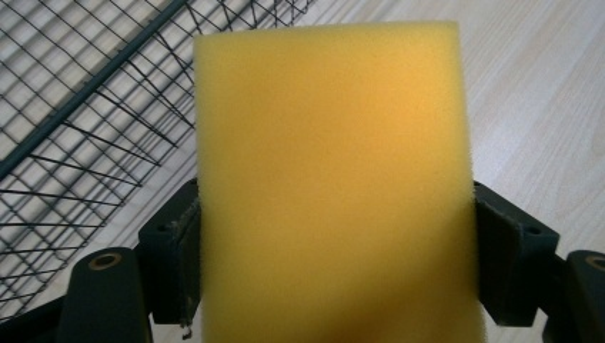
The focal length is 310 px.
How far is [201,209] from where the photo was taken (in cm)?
7.6

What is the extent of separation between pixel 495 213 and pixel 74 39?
218 millimetres

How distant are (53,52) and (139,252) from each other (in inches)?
6.73

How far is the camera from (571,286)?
0.194 ft

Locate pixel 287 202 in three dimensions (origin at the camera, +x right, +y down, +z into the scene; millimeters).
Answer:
(-4, 7, 72)

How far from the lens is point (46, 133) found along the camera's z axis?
0.085m

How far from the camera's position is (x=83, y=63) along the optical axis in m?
0.171

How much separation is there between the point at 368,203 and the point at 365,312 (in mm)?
26

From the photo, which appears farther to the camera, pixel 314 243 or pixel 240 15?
pixel 240 15

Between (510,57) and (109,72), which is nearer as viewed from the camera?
(109,72)

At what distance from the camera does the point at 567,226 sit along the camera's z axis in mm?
168

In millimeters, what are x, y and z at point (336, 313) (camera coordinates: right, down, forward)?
(8, 33, 72)

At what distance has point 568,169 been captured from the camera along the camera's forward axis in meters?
0.173

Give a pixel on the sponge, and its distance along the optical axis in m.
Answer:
[331, 177], 0.072 m

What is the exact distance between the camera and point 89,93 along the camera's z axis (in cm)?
8.8

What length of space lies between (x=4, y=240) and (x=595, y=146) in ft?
1.058

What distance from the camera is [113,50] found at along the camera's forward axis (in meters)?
0.173
